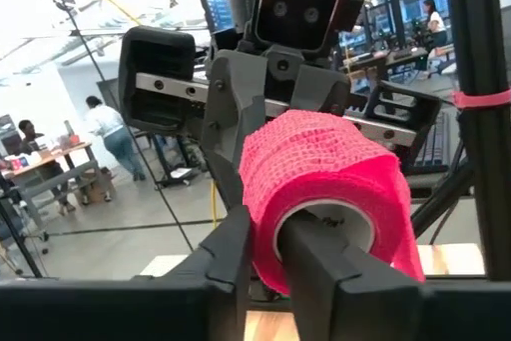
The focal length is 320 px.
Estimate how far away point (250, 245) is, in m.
0.085
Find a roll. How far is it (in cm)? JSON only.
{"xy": [315, 169], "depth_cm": 8.6}
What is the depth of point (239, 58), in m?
0.173
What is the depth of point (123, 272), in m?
2.805
